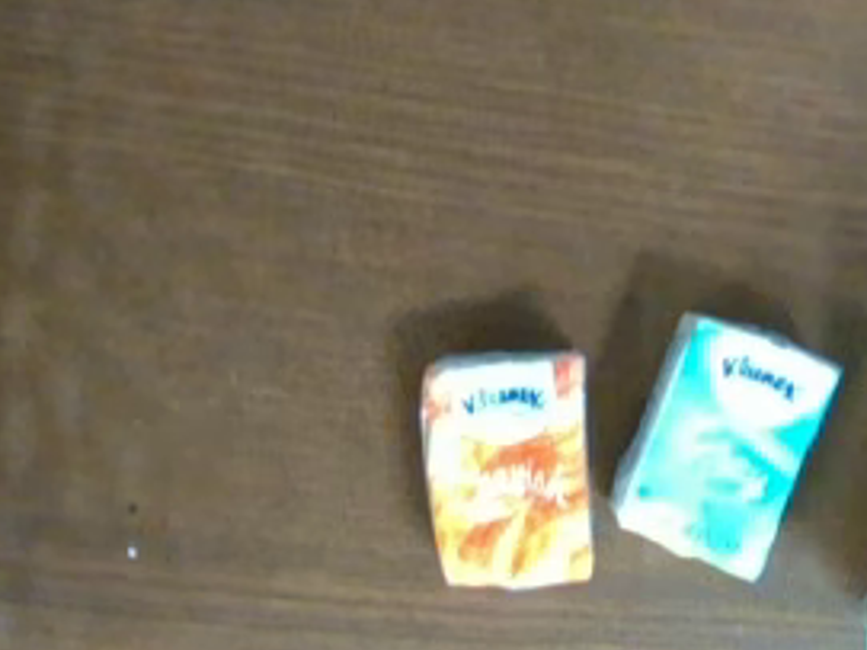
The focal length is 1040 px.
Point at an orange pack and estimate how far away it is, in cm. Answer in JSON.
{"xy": [503, 401], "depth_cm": 34.5}
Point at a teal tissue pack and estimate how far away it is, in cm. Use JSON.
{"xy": [743, 389], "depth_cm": 33.8}
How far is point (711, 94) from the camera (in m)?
0.363
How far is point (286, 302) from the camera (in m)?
0.374
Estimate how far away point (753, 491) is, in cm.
34.1
